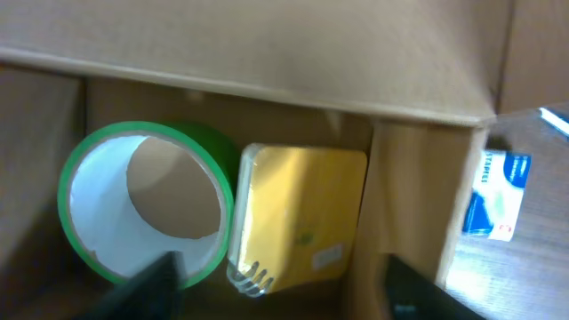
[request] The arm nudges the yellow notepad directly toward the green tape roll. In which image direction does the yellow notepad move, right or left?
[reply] left
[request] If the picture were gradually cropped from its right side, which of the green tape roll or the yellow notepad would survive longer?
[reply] the green tape roll
